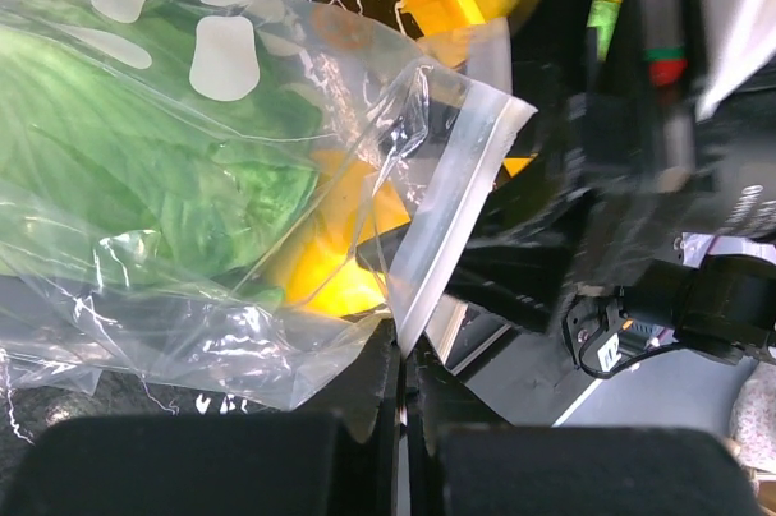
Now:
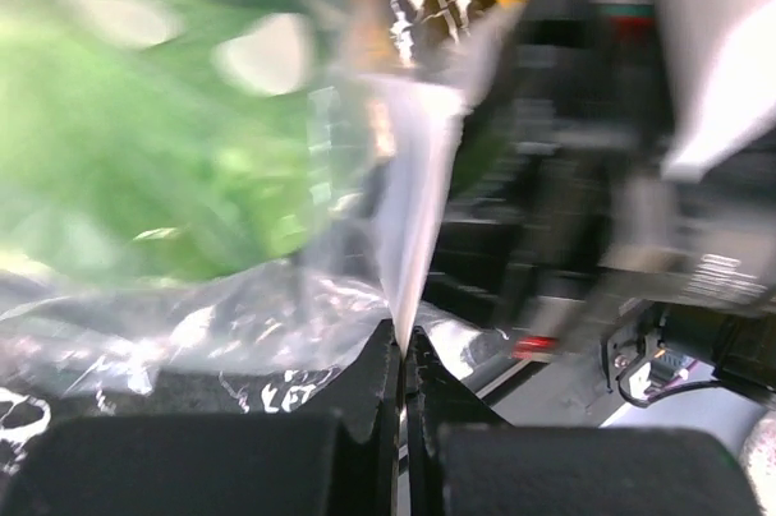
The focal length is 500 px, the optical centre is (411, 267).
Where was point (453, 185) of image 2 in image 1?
moved
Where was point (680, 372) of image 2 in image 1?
[652, 341]
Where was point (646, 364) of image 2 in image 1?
[613, 336]
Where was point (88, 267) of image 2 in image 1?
out of view
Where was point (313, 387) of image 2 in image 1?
[251, 392]
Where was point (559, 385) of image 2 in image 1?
[521, 366]
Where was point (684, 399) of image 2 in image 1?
[661, 368]
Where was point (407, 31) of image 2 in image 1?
[297, 23]
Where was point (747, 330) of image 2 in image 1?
[700, 289]
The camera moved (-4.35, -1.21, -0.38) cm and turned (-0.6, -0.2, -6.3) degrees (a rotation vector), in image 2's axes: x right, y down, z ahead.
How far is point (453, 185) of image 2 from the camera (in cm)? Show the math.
Match in image 1: it moved, so can't triangulate
Estimated depth ≈ 12.8 cm
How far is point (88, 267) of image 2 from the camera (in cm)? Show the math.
Match in image 1: out of view, so can't triangulate
Estimated depth ≈ 20.9 cm
